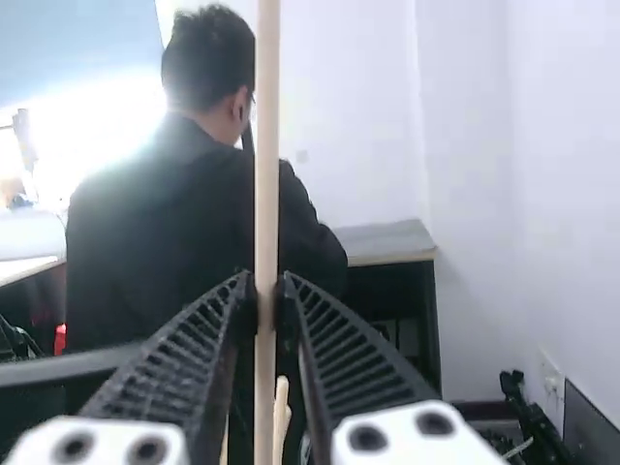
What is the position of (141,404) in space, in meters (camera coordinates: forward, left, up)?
(0.087, 0.032, -0.035)

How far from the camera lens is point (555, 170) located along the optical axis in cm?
103.7

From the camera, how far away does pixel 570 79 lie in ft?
3.095

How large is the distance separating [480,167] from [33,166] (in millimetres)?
1910

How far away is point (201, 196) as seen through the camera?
0.719 meters

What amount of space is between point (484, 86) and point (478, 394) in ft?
3.079

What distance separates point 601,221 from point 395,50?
86.1 cm

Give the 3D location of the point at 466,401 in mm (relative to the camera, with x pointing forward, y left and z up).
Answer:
(1320, -484, -524)

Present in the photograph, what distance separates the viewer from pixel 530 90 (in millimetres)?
1143

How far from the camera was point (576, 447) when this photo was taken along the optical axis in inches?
37.89

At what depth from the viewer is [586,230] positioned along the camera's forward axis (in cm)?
92.0

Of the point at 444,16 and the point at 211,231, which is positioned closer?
the point at 211,231

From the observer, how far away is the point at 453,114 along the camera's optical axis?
1328 mm

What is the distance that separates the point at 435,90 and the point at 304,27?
499mm

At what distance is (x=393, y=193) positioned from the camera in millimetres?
1500

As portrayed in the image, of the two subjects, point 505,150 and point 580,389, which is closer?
point 580,389

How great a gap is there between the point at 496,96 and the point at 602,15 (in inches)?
19.15

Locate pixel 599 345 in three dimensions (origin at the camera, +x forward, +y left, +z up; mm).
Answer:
(896, -600, -242)

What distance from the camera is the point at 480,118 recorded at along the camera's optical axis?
1.309 m

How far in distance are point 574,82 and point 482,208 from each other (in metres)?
0.471

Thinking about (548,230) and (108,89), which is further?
(108,89)

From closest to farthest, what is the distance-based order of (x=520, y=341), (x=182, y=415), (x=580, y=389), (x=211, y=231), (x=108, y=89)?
(x=182, y=415) → (x=211, y=231) → (x=580, y=389) → (x=520, y=341) → (x=108, y=89)

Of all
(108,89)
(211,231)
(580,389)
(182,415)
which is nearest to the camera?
(182,415)
